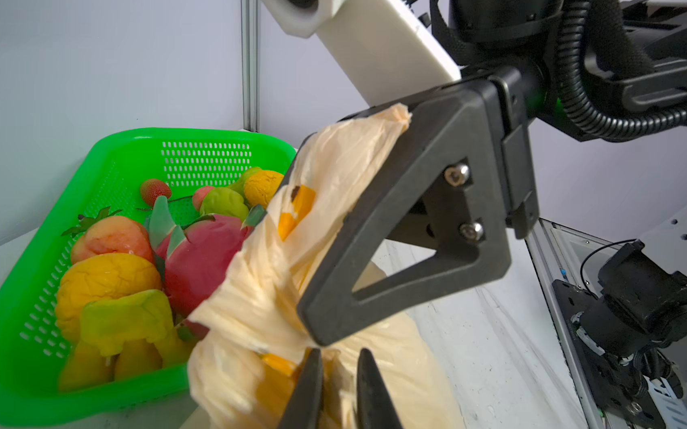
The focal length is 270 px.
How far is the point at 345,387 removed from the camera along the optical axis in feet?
0.264

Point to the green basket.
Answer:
[12, 348]

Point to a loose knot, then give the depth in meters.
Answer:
(256, 298), 0.084 meters

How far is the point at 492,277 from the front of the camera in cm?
10.4

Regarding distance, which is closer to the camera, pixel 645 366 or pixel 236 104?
pixel 645 366

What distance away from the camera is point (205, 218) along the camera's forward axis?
0.885ft

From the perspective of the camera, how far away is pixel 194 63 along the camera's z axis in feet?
1.760

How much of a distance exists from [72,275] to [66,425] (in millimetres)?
130

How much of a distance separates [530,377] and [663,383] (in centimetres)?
17.8

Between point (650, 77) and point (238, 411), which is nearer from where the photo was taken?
point (238, 411)

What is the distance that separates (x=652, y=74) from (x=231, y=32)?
2.285 ft

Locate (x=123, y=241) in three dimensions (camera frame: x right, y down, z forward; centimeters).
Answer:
(-19.7, 2.3, 24.5)

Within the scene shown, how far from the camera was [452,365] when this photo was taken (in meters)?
0.329

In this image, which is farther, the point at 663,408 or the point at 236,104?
the point at 236,104

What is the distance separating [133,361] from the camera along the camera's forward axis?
0.633 feet

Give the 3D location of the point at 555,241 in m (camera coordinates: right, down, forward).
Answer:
(0.458, 0.055, 0.589)

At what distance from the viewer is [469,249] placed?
0.332ft

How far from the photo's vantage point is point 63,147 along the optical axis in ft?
1.241

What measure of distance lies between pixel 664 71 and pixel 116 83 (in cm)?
58.6
